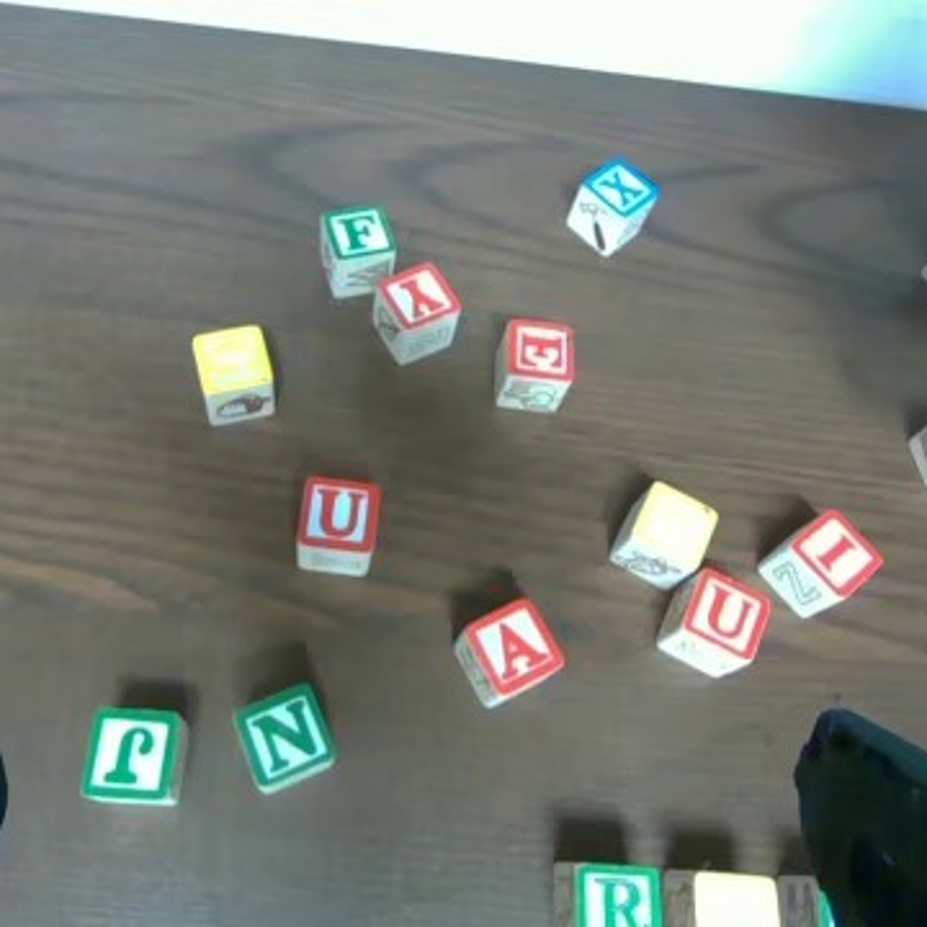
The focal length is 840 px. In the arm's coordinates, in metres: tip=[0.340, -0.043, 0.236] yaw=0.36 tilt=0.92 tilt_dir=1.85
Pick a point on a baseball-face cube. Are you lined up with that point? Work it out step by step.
Baseball-face cube: pixel (614, 202)
Going straight down, the gripper lands at: (317, 843)
Offset right in the image: about 0.132 m
Offset up in the image: about 0.296 m
Image right, in the arm's axes = (cos(yaw), sin(yaw)) = (cos(0.36), sin(0.36)) = (0.936, 0.352)
Image up, in the arm's axes = (-sin(yaw), cos(yaw)) = (-0.352, 0.936)
Move = offset right * image right + offset up * image up = 0.132 * (0.936, 0.352) + 0.296 * (-0.352, 0.936) = (0.019, 0.324) m
Goal = tip + move = (0.340, -0.043) + (0.019, 0.324) = (0.359, 0.281) m
Distance to move = sqrt(0.019^2 + 0.324^2) = 0.325 m
Lined up (within 0.02 m)? 0.325 >= 0.02, so no
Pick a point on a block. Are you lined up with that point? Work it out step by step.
Block: pixel (140, 737)
Going straight down, the gripper lands at: (317, 843)
Offset right in the image: about -0.065 m
Offset up in the image: about 0.032 m
Image right, in the arm's axes = (cos(yaw), sin(yaw)) = (cos(0.36), sin(0.36)) = (0.936, 0.352)
Image up, in the arm's axes = (-sin(yaw), cos(yaw)) = (-0.352, 0.936)
Move = offset right * image right + offset up * image up = -0.065 * (0.936, 0.352) + 0.032 * (-0.352, 0.936) = (-0.072, 0.007) m
Goal = tip + move = (0.340, -0.043) + (-0.072, 0.007) = (0.268, -0.036) m
Distance to move = sqrt((-0.072)^2 + 0.007^2) = 0.072 m
Lined up (within 0.02 m)? 0.072 >= 0.02, so no
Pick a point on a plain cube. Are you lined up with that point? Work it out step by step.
Plain cube: pixel (665, 529)
Going straight down, the gripper lands at: (317, 843)
Offset right in the image: about 0.136 m
Offset up in the image: about 0.119 m
Image right, in the arm's axes = (cos(yaw), sin(yaw)) = (cos(0.36), sin(0.36)) = (0.936, 0.352)
Image up, in the arm's axes = (-sin(yaw), cos(yaw)) = (-0.352, 0.936)
Move = offset right * image right + offset up * image up = 0.136 * (0.936, 0.352) + 0.119 * (-0.352, 0.936) = (0.085, 0.159) m
Goal = tip + move = (0.340, -0.043) + (0.085, 0.159) = (0.425, 0.116) m
Distance to move = sqrt(0.085^2 + 0.159^2) = 0.180 m
Lined up (within 0.02 m)? 0.180 >= 0.02, so no
